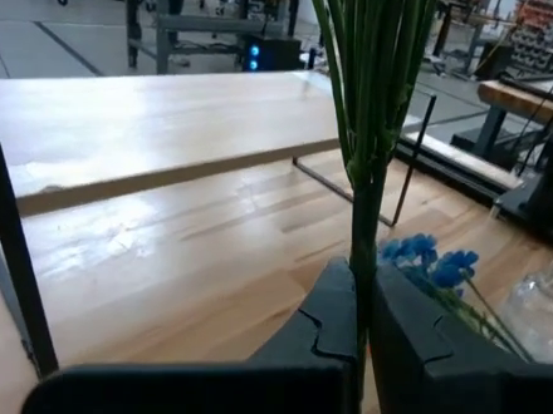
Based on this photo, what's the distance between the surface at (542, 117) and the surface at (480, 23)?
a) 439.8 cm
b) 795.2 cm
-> a) 439.8 cm
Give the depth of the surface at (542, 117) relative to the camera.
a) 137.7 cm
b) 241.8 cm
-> a) 137.7 cm
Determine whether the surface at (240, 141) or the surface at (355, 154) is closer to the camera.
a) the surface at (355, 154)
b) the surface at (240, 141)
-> a) the surface at (355, 154)
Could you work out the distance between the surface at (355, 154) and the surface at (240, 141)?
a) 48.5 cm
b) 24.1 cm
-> b) 24.1 cm
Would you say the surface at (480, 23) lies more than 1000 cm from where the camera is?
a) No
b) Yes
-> a) No
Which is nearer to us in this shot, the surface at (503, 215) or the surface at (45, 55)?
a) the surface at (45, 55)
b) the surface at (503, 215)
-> b) the surface at (503, 215)
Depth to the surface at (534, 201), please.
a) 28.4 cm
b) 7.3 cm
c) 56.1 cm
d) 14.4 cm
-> c) 56.1 cm
